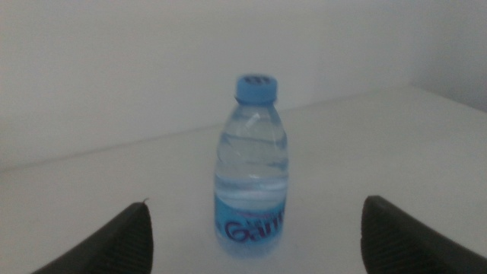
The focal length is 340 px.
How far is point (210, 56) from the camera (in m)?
0.486
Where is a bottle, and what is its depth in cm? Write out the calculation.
Position in the image: (251, 170)
Opposite edges: (216, 165), (287, 165)
Apparent size = 287 - 216 = 71 px
Real size ≈ 6.0 cm
Depth = focal length × real size / apparent size = 340 × 6.0 / 71 = 28.7 cm
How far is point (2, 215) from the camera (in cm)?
34.8
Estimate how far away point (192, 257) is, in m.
0.309
